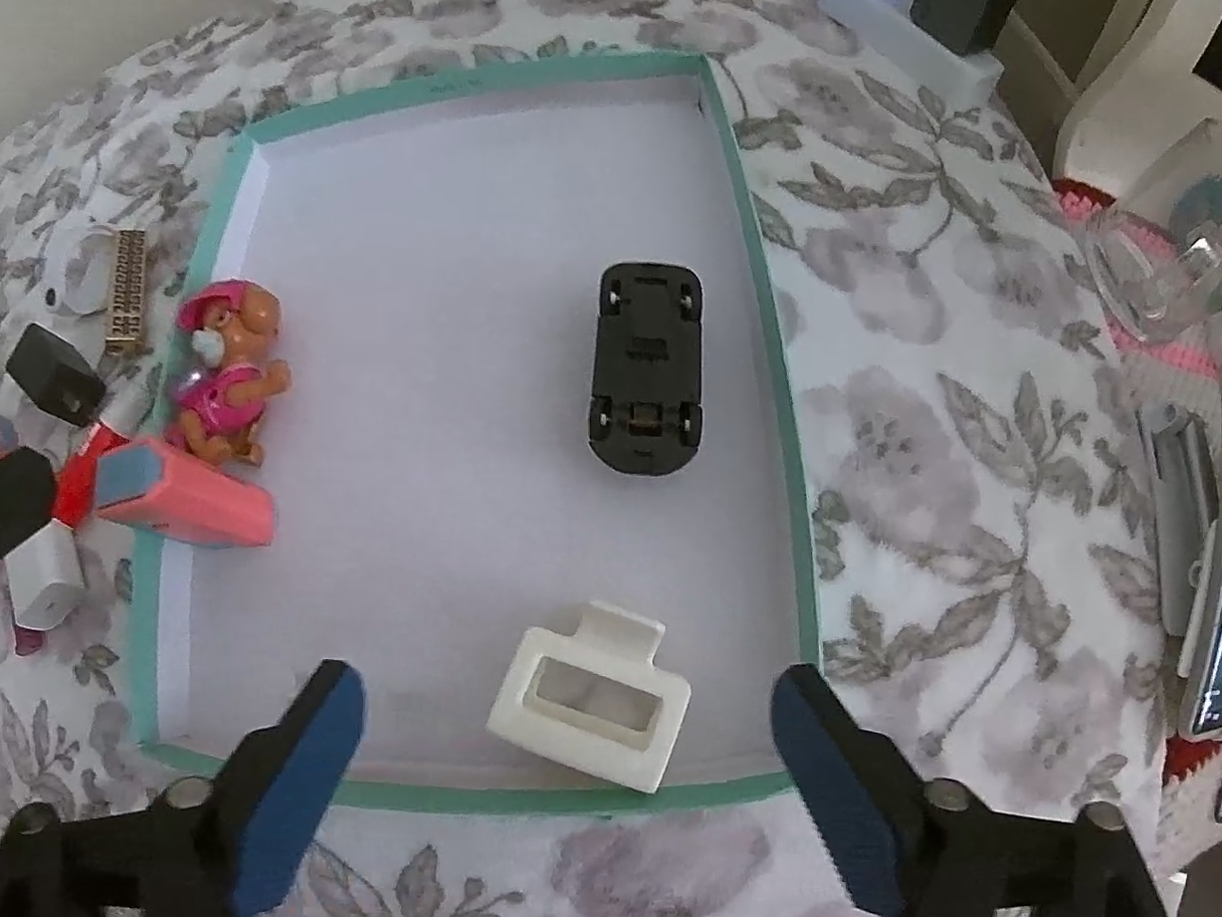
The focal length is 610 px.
I need the width of the black toy car. Write numbers in words.

three centimetres

How much distance separates the camera from the white plastic clip holder? Write numbers in words.

seventeen centimetres

camera to the teal-rimmed box lid distance pls
Write numbers in words.

nineteen centimetres

The black toy car is how far from the camera? Write numbers in words.

nineteen centimetres

